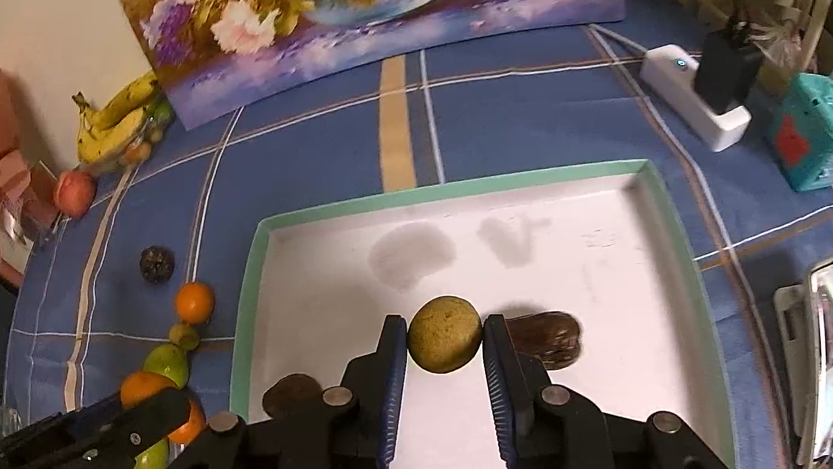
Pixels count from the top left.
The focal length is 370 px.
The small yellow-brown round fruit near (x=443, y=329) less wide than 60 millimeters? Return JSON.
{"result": true}
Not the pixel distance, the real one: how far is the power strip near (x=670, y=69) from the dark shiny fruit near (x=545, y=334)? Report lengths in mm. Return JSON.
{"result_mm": 270}
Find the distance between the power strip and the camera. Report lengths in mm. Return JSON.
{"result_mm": 272}
